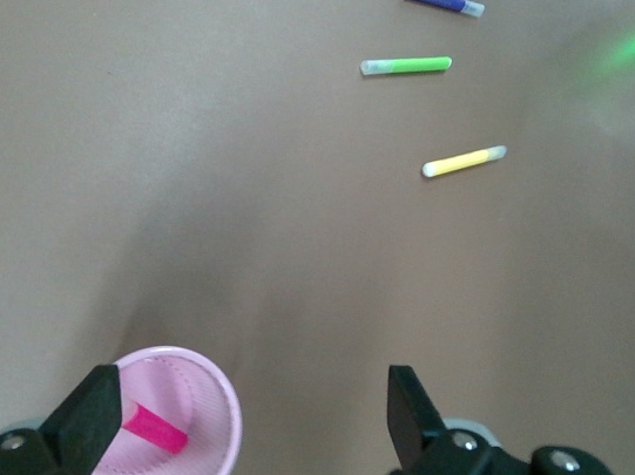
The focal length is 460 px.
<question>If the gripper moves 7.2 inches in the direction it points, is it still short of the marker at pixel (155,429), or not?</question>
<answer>no</answer>
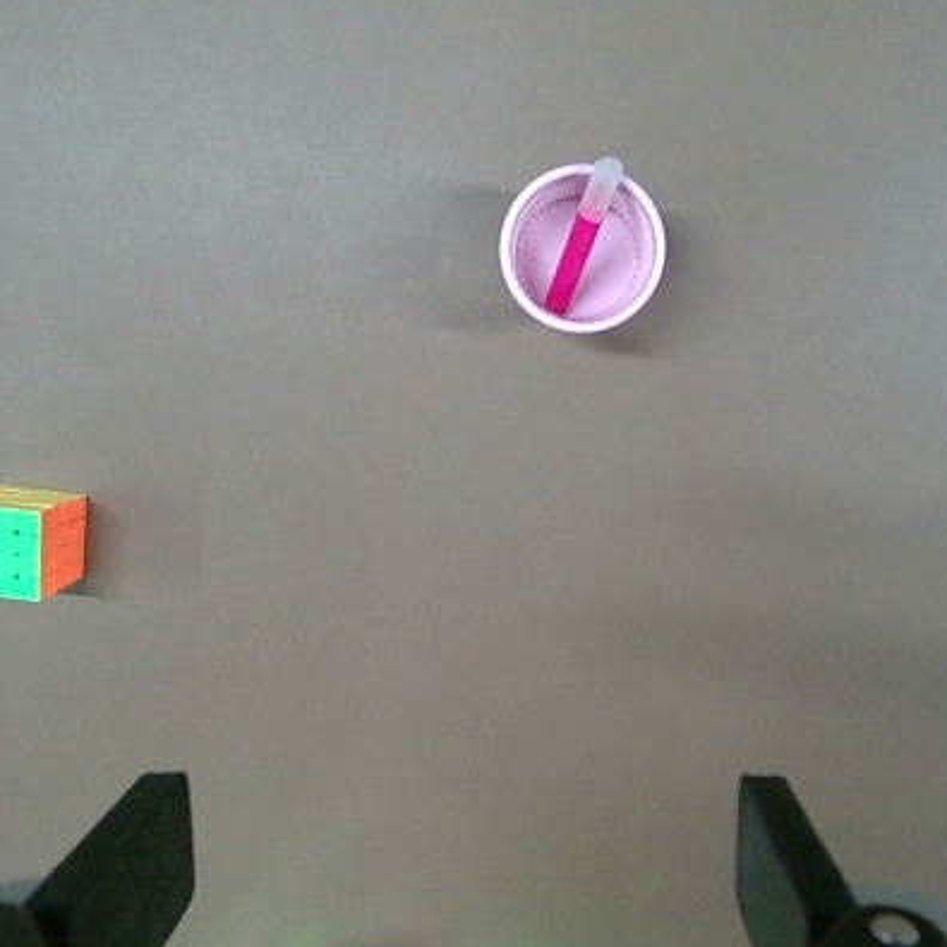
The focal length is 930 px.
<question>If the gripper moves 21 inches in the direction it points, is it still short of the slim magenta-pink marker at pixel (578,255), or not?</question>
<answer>no</answer>
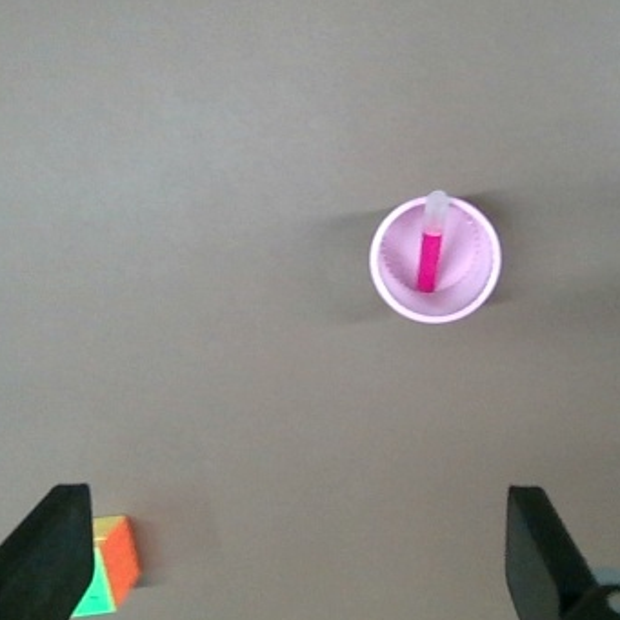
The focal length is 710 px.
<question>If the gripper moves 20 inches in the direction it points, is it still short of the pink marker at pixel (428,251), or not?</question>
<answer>no</answer>
